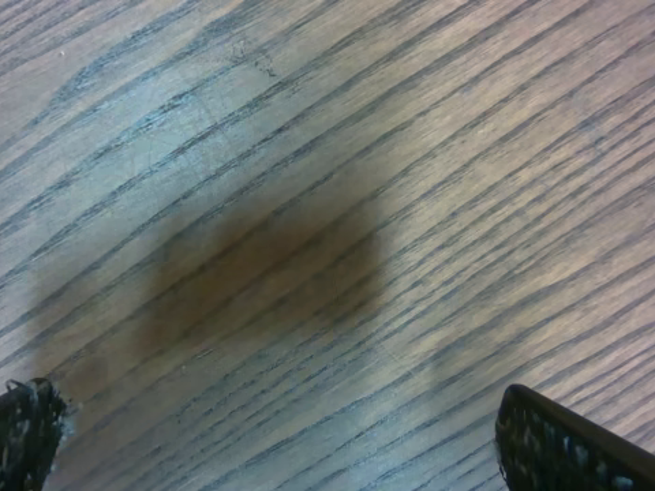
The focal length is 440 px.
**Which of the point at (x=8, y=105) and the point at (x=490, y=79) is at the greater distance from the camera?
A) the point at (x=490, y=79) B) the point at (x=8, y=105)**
A) the point at (x=490, y=79)

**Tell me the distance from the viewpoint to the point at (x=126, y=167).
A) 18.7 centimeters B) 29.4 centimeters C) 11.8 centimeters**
C) 11.8 centimeters

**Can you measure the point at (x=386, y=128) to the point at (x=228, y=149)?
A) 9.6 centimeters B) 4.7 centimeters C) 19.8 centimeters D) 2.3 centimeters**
B) 4.7 centimeters

